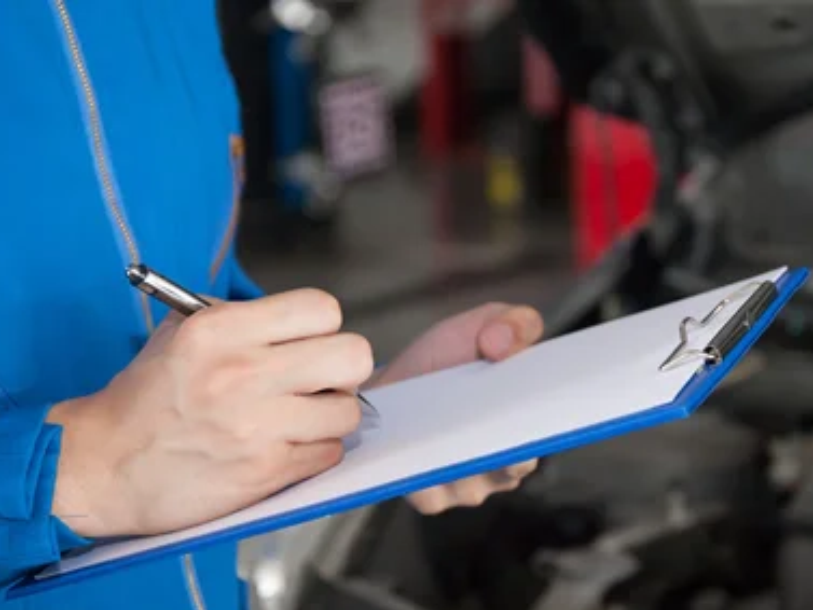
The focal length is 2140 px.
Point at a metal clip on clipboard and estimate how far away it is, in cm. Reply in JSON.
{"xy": [727, 330], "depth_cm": 81.8}
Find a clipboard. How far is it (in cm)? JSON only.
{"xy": [499, 417], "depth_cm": 82.8}
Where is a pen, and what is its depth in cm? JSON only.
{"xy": [182, 298], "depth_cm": 80.9}
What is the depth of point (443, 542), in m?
1.542
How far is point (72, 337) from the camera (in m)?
0.880
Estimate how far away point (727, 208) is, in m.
1.910
